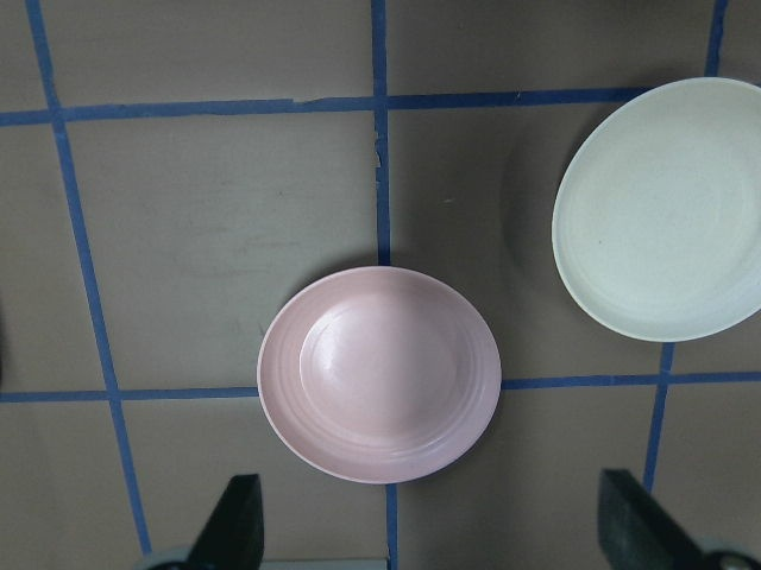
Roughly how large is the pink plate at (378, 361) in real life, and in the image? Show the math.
Real size ≈ 20.4 cm
Edge pixels: (258, 375), (500, 375)
Size in the image = 500 − 258 = 242 px
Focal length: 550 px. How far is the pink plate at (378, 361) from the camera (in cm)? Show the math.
Depth = focal length × real size ÷ size in the image = 550 × 20.4 ÷ 242 = 46.4 cm
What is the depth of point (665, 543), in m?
0.112
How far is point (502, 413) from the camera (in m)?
0.498
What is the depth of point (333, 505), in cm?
53.0
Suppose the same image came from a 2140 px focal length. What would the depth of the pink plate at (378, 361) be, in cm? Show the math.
Depth = focal length × real size ÷ size in the image = 2140 × 20.4 ÷ 242 = 180.4 cm
